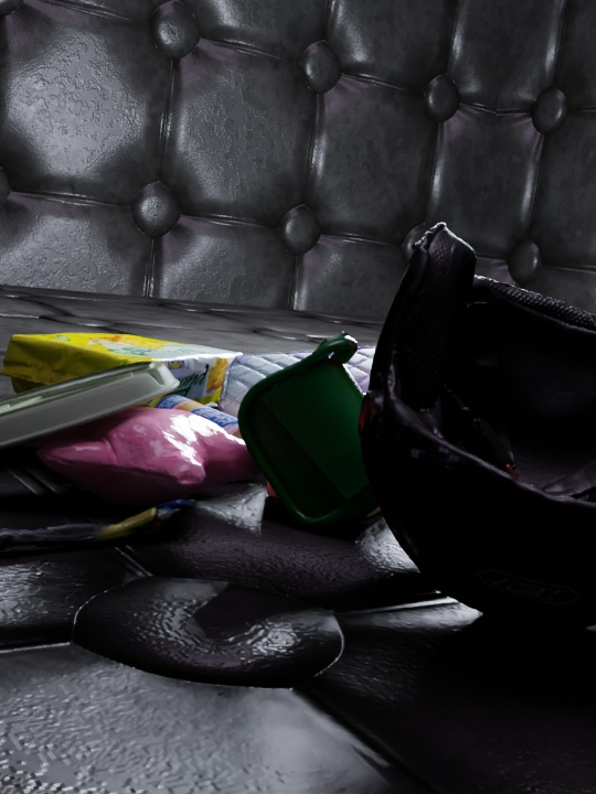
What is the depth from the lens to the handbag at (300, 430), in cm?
79.2
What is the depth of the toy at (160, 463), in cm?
80.2
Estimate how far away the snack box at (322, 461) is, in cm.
86.9
